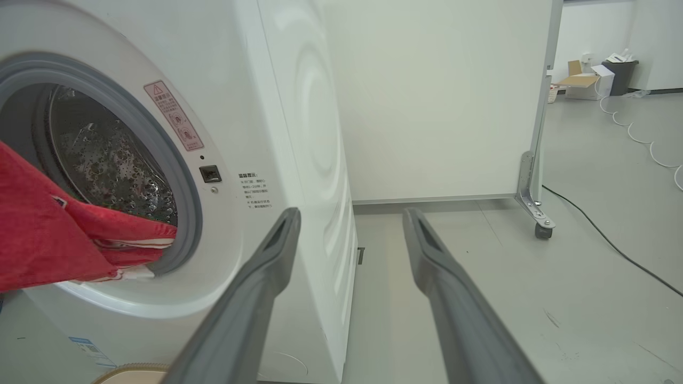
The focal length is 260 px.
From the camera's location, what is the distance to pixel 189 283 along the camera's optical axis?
0.423 m

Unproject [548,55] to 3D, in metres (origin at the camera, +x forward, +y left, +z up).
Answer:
(0.703, -0.593, 0.432)

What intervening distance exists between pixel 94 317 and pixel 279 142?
1.709ft

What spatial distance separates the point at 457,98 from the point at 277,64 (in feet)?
2.244

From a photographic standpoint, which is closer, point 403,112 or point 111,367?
point 111,367

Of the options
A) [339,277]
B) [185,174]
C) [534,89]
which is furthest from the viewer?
[534,89]

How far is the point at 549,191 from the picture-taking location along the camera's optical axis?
1.051m

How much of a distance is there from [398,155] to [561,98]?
2.533 m

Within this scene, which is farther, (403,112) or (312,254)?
(403,112)

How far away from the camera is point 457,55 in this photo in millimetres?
735

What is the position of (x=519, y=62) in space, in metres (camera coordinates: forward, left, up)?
(0.721, -0.518, 0.420)

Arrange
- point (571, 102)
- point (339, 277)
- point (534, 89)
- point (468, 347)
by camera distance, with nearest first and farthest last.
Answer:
point (468, 347) < point (339, 277) < point (534, 89) < point (571, 102)

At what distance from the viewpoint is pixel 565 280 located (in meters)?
0.654

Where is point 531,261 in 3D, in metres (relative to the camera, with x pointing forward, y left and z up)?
(0.732, -0.556, -0.148)

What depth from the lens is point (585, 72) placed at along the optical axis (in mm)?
2527

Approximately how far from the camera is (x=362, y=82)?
80.2 cm

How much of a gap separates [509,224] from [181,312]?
3.211ft

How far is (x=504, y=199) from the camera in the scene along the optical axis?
1.026m

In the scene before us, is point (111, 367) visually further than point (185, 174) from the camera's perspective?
Yes

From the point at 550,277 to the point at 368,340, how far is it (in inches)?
20.15

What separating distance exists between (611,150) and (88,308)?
2.102 m

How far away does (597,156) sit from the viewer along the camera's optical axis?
4.077 feet

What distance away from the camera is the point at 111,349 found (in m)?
0.535
